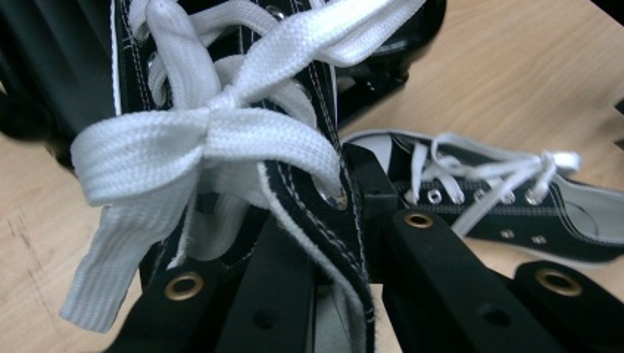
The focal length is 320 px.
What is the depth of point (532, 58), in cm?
35.5
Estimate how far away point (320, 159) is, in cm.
7.6
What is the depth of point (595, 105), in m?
0.338
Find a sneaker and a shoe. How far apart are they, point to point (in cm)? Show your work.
Sneaker: at (220, 130), depth: about 7.4 cm
Shoe: at (501, 193), depth: about 22.0 cm
Offset in the image plane: about 15.4 cm
Depth offset = 22.0 - 7.4 = 14.6 cm
Straight-line distance = sqrt(offset in the image plane^2 + depth offset^2) = sqrt(15.4^2 + 14.6^2) = 21.2 cm
